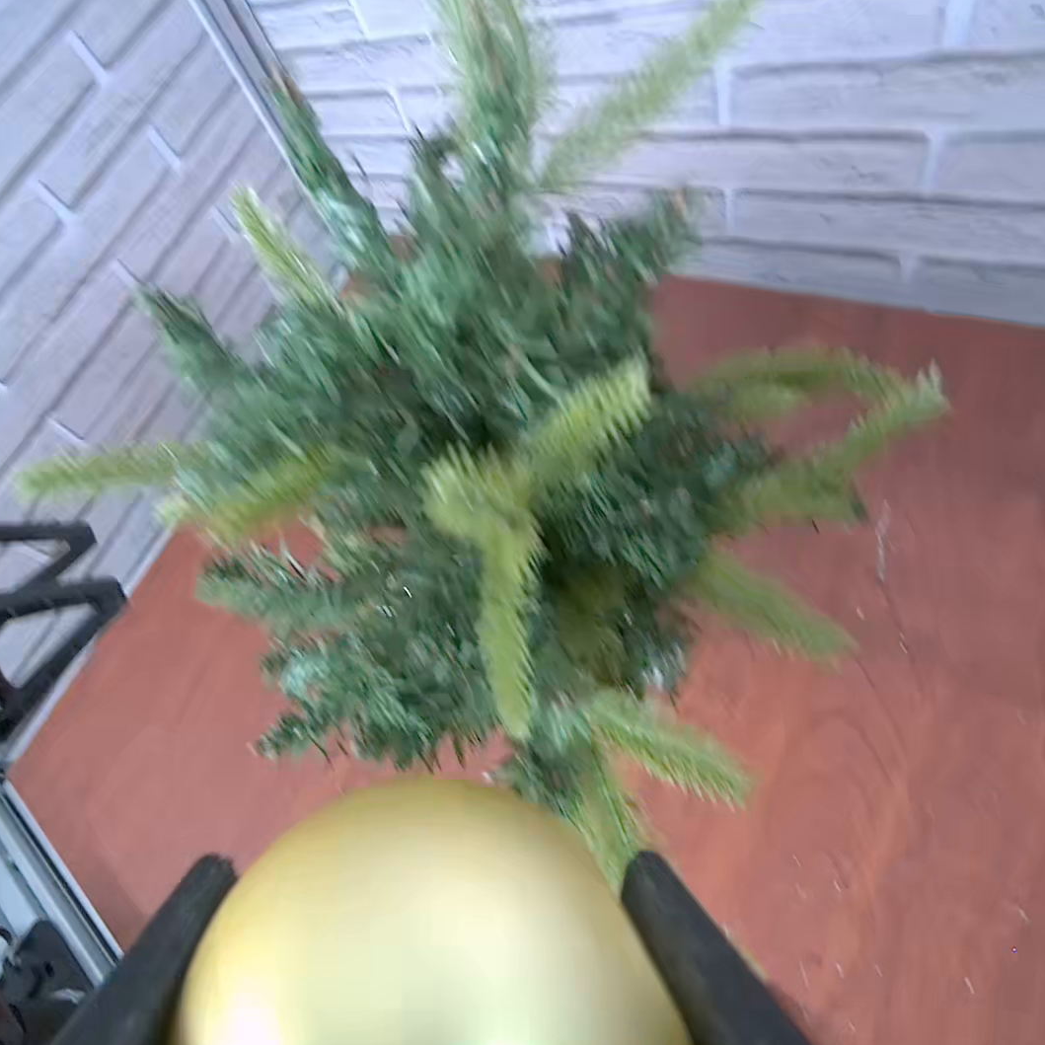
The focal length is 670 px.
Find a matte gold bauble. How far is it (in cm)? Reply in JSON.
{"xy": [421, 968], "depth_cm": 6.4}
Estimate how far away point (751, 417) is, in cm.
24.4
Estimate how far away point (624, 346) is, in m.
0.208
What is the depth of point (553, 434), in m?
0.188
